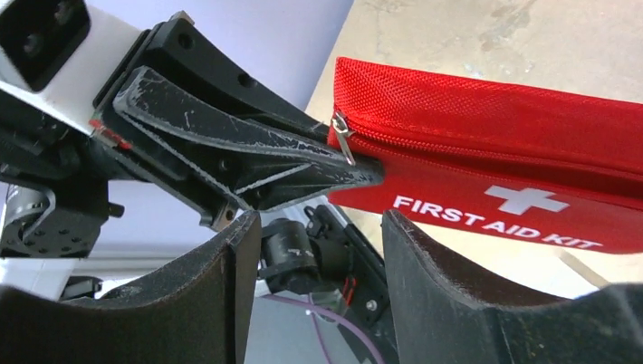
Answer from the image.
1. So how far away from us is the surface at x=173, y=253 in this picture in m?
0.814 m
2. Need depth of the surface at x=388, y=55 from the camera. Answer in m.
0.562 m
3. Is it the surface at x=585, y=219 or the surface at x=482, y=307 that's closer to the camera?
the surface at x=482, y=307
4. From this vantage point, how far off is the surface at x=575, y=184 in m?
0.164 m
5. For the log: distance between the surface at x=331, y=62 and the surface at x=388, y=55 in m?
0.132 m
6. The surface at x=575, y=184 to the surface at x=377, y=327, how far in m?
0.406 m
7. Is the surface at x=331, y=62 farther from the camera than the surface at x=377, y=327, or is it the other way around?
the surface at x=331, y=62
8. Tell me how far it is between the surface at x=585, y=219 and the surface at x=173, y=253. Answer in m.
0.773 m
